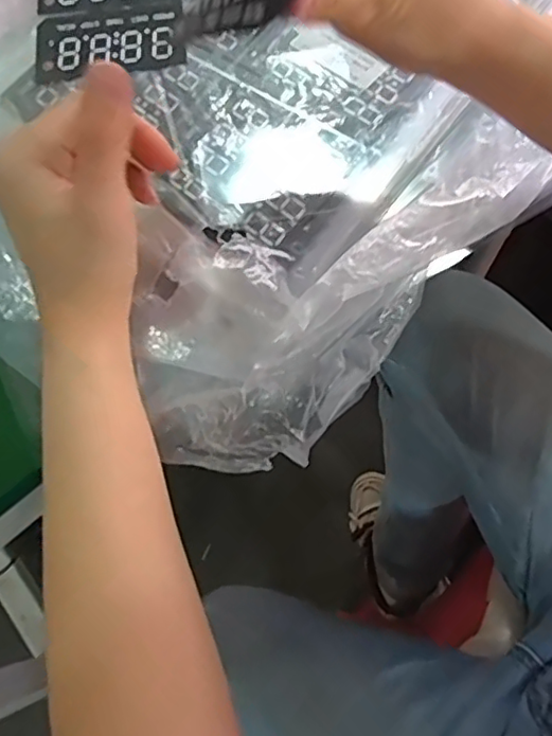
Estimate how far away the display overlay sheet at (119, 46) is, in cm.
38.3
